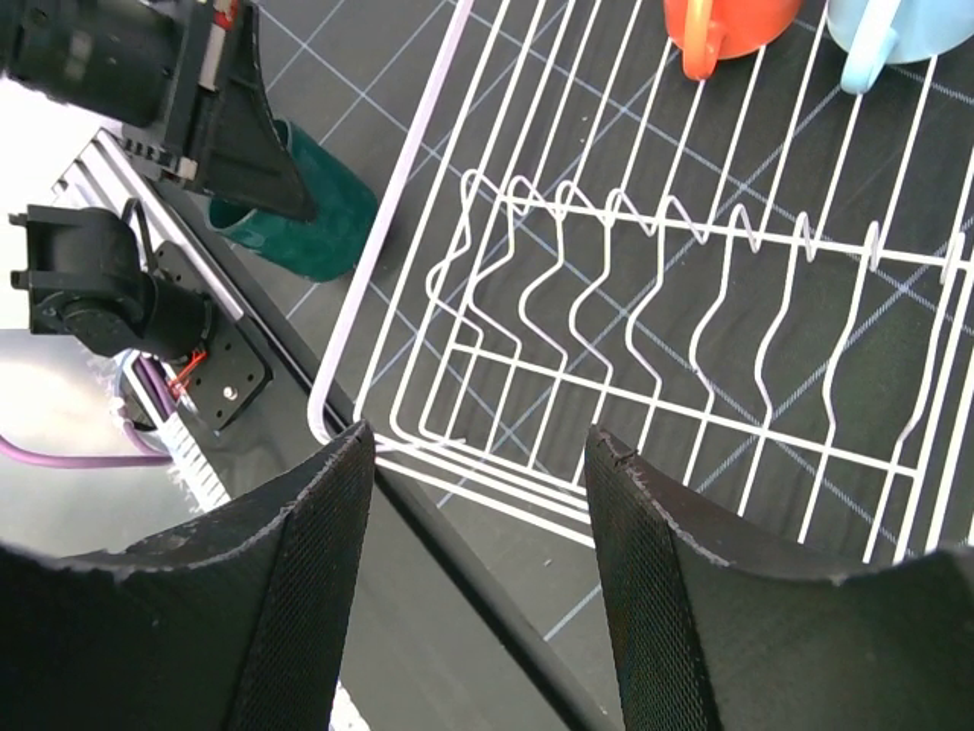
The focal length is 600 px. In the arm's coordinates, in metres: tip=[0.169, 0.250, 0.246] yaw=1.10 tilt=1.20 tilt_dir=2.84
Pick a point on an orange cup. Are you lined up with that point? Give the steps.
Orange cup: pixel (711, 31)
Where the gripper would land if it went straight down: (633, 498)
Error right in the picture ≈ 0.071 m
Error up in the picture ≈ 0.254 m
Picture right, in the arm's axes = (cos(yaw), sin(yaw)) = (cos(1.10), sin(1.10)) = (0.454, 0.891)
Picture up, in the arm's axes = (-sin(yaw), cos(yaw)) = (-0.891, 0.454)
Move = error right × picture right + error up × picture up = 0.071 × (0.454, 0.891) + 0.254 × (-0.891, 0.454) = (-0.194, 0.179) m
Goal = tip + move = (0.169, 0.250) + (-0.194, 0.179) = (-0.025, 0.429) m
Length of the move = √((-0.194)² + 0.179²) = 0.264 m
Lined up (within 0.02 m)? 0.264 ≥ 0.02, so no
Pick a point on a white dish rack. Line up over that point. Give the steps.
White dish rack: pixel (498, 189)
Where the gripper would land if it went straight down: (633, 498)
Error right in the picture ≈ -0.085 m
Error up in the picture ≈ 0.224 m
Picture right, in the arm's axes = (cos(yaw), sin(yaw)) = (cos(1.10), sin(1.10)) = (0.454, 0.891)
Picture up, in the arm's axes = (-sin(yaw), cos(yaw)) = (-0.891, 0.454)
Move = error right × picture right + error up × picture up = -0.085 × (0.454, 0.891) + 0.224 × (-0.891, 0.454) = (-0.238, 0.026) m
Goal = tip + move = (0.169, 0.250) + (-0.238, 0.026) = (-0.069, 0.276) m
Length of the move = √((-0.238)² + 0.026²) = 0.239 m
Already lined up (within 0.02 m)? 0.239 ≥ 0.02, so no
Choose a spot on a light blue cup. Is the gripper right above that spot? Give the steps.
Light blue cup: pixel (880, 31)
Where the gripper would land if it went straight down: (633, 498)
Error right in the picture ≈ 0.146 m
Error up in the picture ≈ 0.216 m
Picture right, in the arm's axes = (cos(yaw), sin(yaw)) = (cos(1.10), sin(1.10)) = (0.454, 0.891)
Picture up, in the arm's axes = (-sin(yaw), cos(yaw)) = (-0.891, 0.454)
Move = error right × picture right + error up × picture up = 0.146 × (0.454, 0.891) + 0.216 × (-0.891, 0.454) = (-0.126, 0.228) m
Goal = tip + move = (0.169, 0.250) + (-0.126, 0.228) = (0.043, 0.478) m
Length of the move = √((-0.126)² + 0.228²) = 0.260 m
Lined up (within 0.02 m)? 0.260 ≥ 0.02, so no
